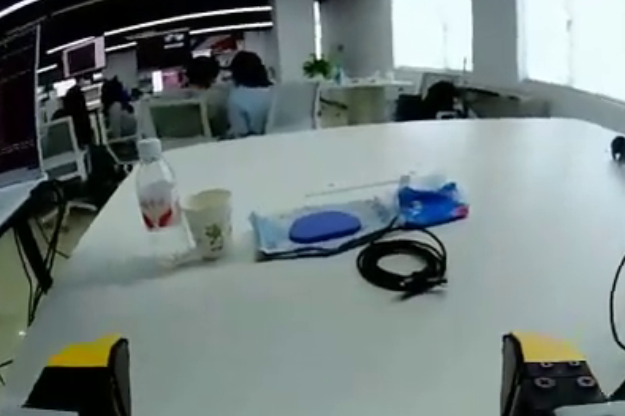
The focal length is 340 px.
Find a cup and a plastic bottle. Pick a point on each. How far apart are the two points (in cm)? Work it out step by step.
Cup: at (206, 209), depth ≈ 42.4 cm
Plastic bottle: at (154, 182), depth ≈ 40.0 cm
Gap across the image ≈ 7.4 cm
Depth gap = 42.4 - 40.0 = 2.4 cm
Straight-line distance = √(gap across the image² + depth gap²) = √(7.4² + 2.4²) = 7.8 cm
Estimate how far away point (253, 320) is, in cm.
34.2
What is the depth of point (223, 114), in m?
2.182
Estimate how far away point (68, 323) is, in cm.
32.5
